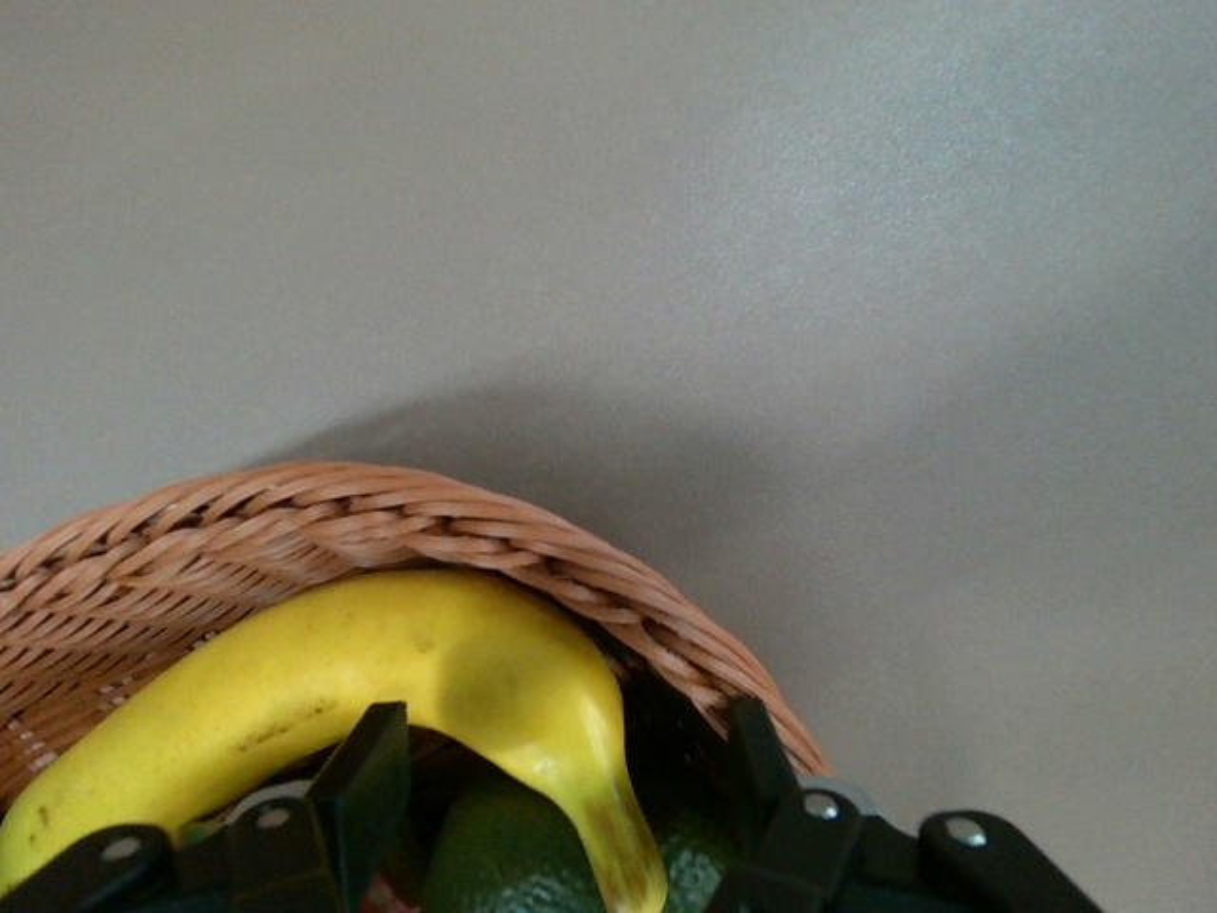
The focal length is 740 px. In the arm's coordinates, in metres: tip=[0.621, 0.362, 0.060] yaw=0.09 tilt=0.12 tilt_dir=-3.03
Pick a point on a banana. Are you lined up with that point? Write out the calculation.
Banana: at (487, 666)
Spot straight below the gripper: (564, 727)
Gap right in the image ≈ -0.016 m
Gap up in the image ≈ 0.015 m
Image right, in the arm's axes = (cos(yaw), sin(yaw)) = (cos(0.09), sin(0.09)) = (0.996, 0.090)
Image up, in the arm's axes = (-sin(yaw), cos(yaw)) = (-0.090, 0.996)
Move = gap right × image right + gap up × image up = -0.016 × (0.996, 0.090) + 0.015 × (-0.090, 0.996) = (-0.017, 0.013) m
New position = tip + move = (0.621, 0.362) + (-0.017, 0.013) = (0.604, 0.375) m
Length of the move = √((-0.017)² + 0.013²) = 0.021 m
Lined up (within 0.02 m)? 0.021 ≥ 0.02, so no
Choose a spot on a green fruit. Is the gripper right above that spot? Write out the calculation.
Green fruit: at (508, 851)
Spot straight below the gripper: (564, 727)
Gap right in the image ≈ -0.011 m
Gap up in the image ≈ -0.024 m
Image right, in the arm's axes = (cos(yaw), sin(yaw)) = (cos(0.09), sin(0.09)) = (0.996, 0.090)
Image up, in the arm's axes = (-sin(yaw), cos(yaw)) = (-0.090, 0.996)
Move = gap right × image right + gap up × image up = -0.011 × (0.996, 0.090) + (-0.024) × (-0.090, 0.996) = (-0.009, -0.025) m
New position = tip + move = (0.621, 0.362) + (-0.009, -0.025) = (0.612, 0.337) m
Length of the move = √((-0.009)² + (-0.025)²) = 0.027 m
Lined up (within 0.02 m)? 0.027 ≥ 0.02, so no
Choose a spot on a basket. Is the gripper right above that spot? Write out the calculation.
Basket: at (134, 581)
Spot straight below the gripper: (564, 727)
Gap right in the image ≈ -0.100 m
Gap up in the image ≈ 0.032 m
Image right, in the arm's axes = (cos(yaw), sin(yaw)) = (cos(0.09), sin(0.09)) = (0.996, 0.090)
Image up, in the arm's axes = (-sin(yaw), cos(yaw)) = (-0.090, 0.996)
Move = gap right × image right + gap up × image up = -0.100 × (0.996, 0.090) + 0.032 × (-0.090, 0.996) = (-0.102, 0.023) m
New position = tip + move = (0.621, 0.362) + (-0.102, 0.023) = (0.519, 0.385) m
Length of the move = √((-0.102)² + 0.023²) = 0.105 m
Lined up (within 0.02 m)? 0.105 ≥ 0.02, so no
